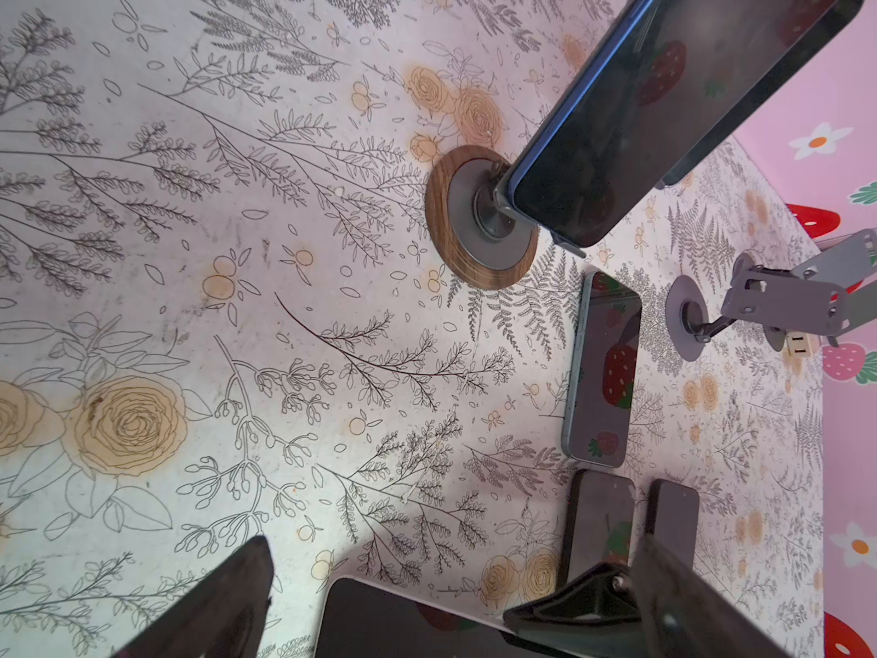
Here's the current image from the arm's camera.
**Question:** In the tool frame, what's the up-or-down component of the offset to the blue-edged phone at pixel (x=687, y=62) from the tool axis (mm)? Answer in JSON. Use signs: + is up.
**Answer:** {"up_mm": 117}

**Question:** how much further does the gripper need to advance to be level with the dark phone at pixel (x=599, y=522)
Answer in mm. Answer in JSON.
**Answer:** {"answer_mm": 139}

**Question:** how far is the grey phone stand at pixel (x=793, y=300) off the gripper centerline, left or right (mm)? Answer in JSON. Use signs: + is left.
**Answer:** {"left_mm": -303}

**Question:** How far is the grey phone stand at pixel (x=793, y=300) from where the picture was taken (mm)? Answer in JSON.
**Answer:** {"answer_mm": 324}

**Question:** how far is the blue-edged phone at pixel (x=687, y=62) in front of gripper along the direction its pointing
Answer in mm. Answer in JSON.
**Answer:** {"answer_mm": 125}

